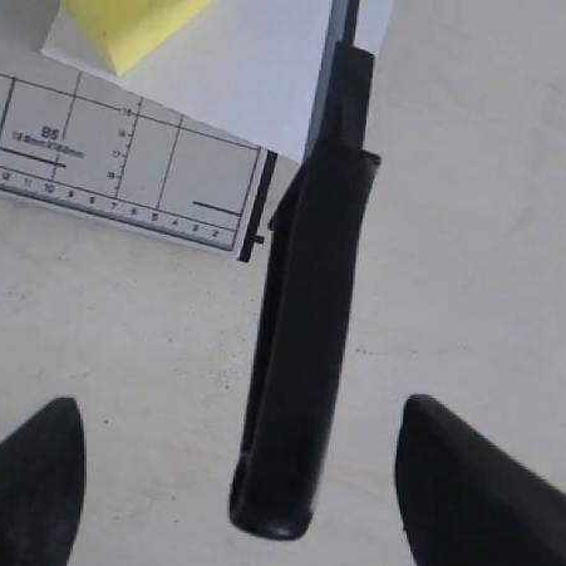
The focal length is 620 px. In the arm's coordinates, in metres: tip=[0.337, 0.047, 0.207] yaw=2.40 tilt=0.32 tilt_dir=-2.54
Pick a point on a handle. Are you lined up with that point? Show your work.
Handle: pixel (304, 339)
Spot straight below the gripper: (242, 439)
Offset right in the image ≈ 0.008 m
Offset up in the image ≈ 0.022 m
Image right, in the arm's axes = (cos(yaw), sin(yaw)) = (cos(2.40), sin(2.40)) = (-0.737, 0.675)
Image up, in the arm's axes = (-sin(yaw), cos(yaw)) = (-0.675, -0.737)
Move = offset right × image right + offset up × image up = 0.008 × (-0.737, 0.675) + 0.022 × (-0.675, -0.737) = (-0.021, -0.011) m
Goal = tip + move = (0.337, 0.047) + (-0.021, -0.011) = (0.316, 0.036) m
Distance to move = √((-0.021)² + (-0.011)²) = 0.024 m
Lined up (within 0.02 m)? 0.024 ≥ 0.02, so no
